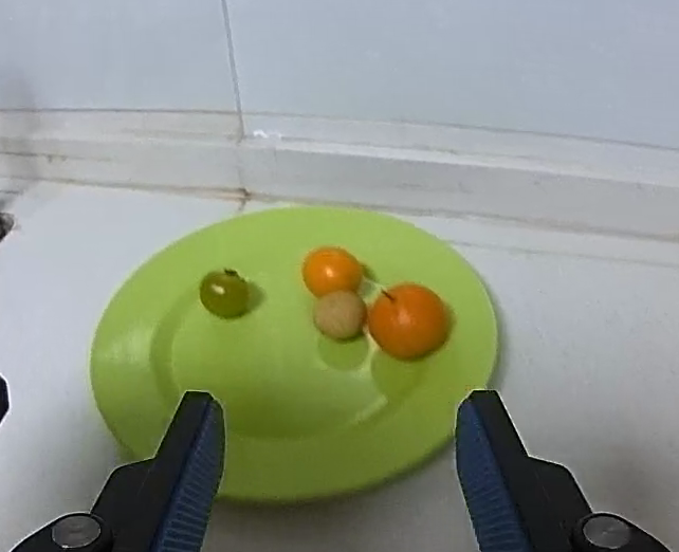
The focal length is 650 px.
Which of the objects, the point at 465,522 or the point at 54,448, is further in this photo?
the point at 54,448

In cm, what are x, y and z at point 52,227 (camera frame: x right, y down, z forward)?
(-22.5, -3.5, 47.6)

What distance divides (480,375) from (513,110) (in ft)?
0.611

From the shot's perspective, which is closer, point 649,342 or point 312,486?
point 312,486

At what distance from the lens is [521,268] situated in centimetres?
40.3

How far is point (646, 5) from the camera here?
0.334 metres

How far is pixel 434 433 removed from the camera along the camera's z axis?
28.9cm

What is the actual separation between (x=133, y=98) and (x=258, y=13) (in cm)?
13.3

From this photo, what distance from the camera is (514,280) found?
0.394 metres

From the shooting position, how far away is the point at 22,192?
20.62 inches

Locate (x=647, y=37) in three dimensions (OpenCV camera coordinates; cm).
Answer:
(18.8, -14.2, 34.6)

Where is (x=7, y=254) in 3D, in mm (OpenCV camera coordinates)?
(-251, -13, 450)

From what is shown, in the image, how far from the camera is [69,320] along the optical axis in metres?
0.390

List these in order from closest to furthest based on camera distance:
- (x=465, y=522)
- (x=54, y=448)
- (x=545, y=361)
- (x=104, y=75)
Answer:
(x=465, y=522) → (x=54, y=448) → (x=545, y=361) → (x=104, y=75)

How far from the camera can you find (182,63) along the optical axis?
0.446 metres

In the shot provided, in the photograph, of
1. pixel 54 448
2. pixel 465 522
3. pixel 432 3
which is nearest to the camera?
pixel 465 522

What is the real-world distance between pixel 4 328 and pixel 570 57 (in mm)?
401

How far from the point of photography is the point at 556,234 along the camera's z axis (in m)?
0.426

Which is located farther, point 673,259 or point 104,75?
point 104,75

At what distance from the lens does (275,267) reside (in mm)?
407

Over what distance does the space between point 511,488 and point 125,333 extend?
0.977 feet

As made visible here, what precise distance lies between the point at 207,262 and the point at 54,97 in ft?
0.753

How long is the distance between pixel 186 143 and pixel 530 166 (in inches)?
9.87
